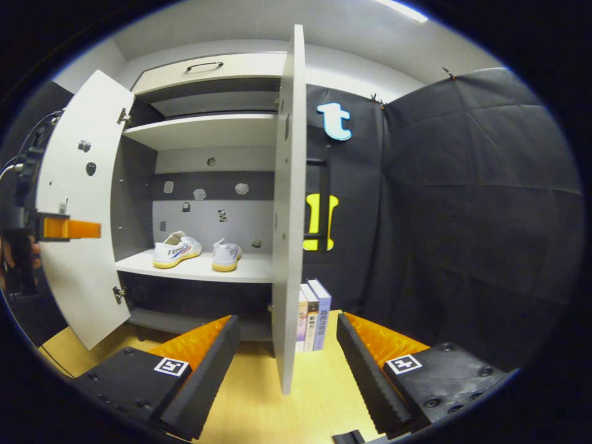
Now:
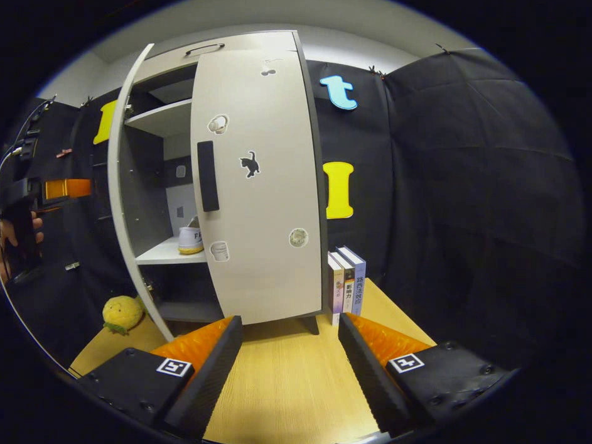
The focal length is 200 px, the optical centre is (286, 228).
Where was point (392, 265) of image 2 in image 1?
[368, 300]
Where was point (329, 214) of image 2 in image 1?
[307, 245]
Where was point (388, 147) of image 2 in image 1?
[377, 181]
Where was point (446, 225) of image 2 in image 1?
[425, 263]
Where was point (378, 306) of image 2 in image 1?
hidden
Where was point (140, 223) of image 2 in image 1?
[123, 231]
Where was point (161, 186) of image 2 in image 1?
[148, 199]
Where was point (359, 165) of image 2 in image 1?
[344, 198]
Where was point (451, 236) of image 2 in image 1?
[430, 274]
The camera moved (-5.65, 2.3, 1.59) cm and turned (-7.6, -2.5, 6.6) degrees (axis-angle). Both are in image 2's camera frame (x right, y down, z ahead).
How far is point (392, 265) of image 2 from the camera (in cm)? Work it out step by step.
Match in image 1: (368, 300)
Lens distortion: too large to triangulate
Depth by eye ≈ 101.2 cm
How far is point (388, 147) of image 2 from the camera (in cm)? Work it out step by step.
Match in image 1: (377, 181)
Lens distortion: too large to triangulate
Depth by eye ≈ 91.8 cm
